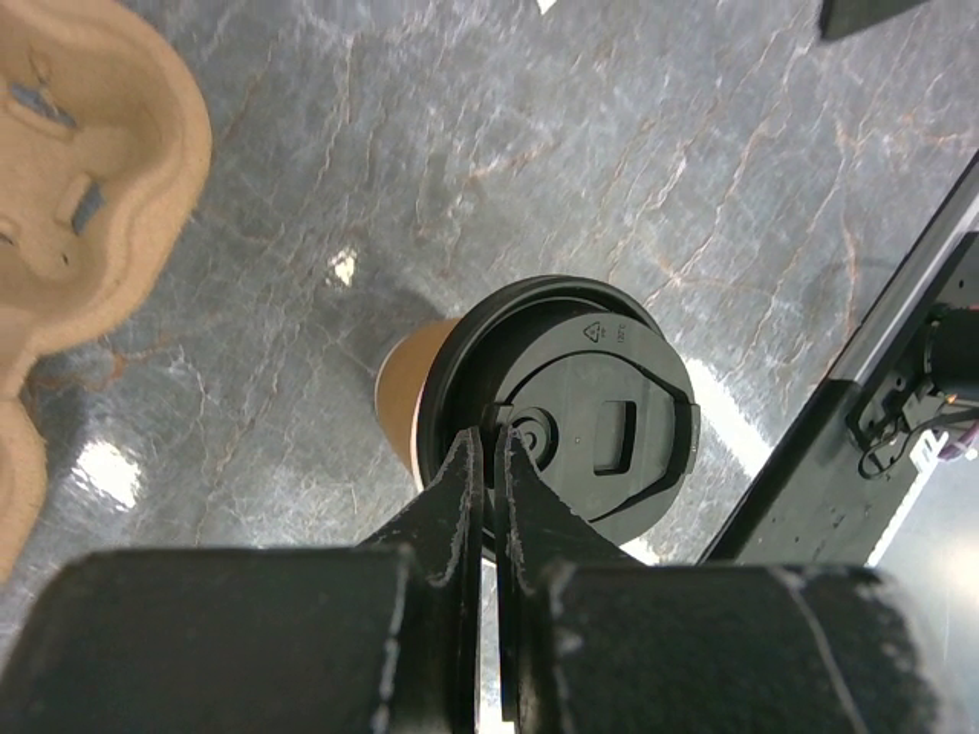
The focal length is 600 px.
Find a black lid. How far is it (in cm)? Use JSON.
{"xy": [559, 358], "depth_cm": 15.7}
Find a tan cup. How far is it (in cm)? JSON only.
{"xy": [403, 375], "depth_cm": 22.5}
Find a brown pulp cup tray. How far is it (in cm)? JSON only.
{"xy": [103, 113], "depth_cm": 19.6}
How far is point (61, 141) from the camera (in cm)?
19.8
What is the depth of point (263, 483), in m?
0.241
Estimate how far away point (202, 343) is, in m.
0.225
